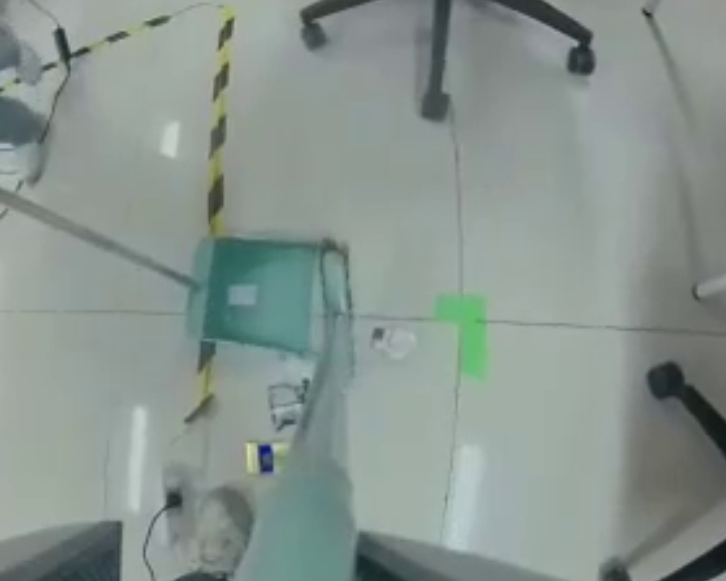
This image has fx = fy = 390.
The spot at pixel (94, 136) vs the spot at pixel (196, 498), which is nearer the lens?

The spot at pixel (196, 498).

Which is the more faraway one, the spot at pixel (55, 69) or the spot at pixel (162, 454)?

The spot at pixel (55, 69).

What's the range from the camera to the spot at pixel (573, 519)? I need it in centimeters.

69.4 cm.

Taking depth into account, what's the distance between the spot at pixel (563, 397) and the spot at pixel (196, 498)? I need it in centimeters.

79.7 cm.

